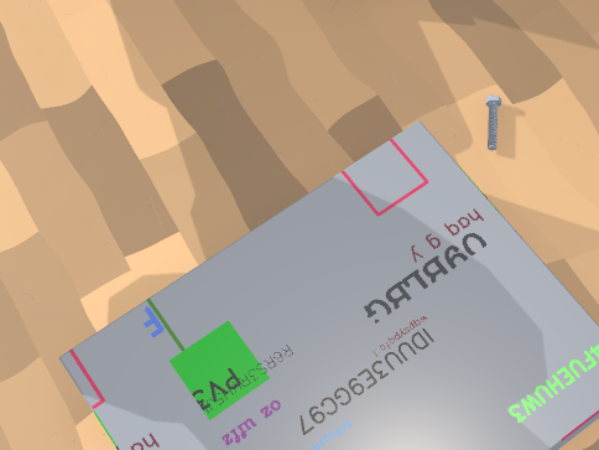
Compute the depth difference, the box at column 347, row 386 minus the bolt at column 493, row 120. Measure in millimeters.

-105 mm.

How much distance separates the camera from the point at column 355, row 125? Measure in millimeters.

544 mm.

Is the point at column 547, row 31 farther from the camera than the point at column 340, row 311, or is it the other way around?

The point at column 547, row 31.

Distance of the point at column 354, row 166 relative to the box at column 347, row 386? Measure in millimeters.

109 mm.

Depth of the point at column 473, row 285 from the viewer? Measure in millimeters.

445 mm.

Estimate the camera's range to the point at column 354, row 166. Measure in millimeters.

473 mm.

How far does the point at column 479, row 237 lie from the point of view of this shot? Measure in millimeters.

455 mm.

